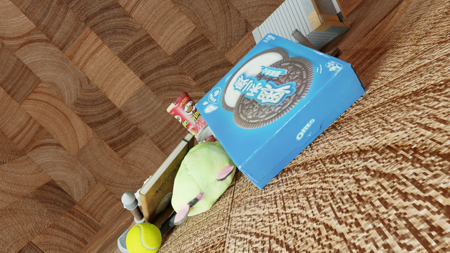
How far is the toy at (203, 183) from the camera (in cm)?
60.3
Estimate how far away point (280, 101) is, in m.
0.49
